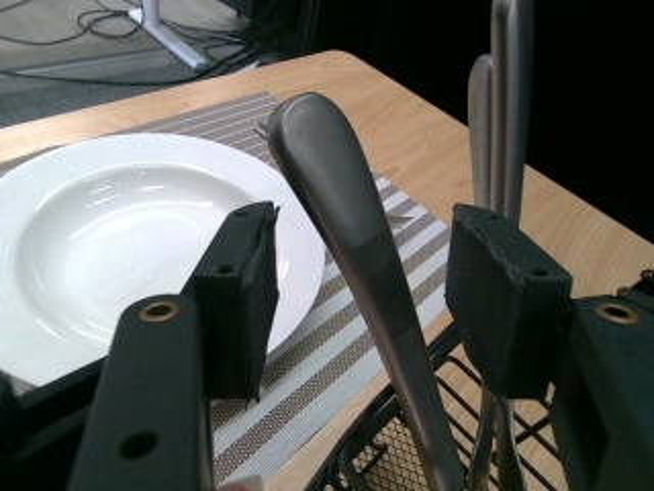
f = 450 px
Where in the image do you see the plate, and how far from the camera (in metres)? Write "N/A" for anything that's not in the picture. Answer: (107, 246), 0.297 m
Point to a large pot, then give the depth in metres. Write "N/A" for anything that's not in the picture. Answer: N/A
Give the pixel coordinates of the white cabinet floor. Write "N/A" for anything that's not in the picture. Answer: N/A
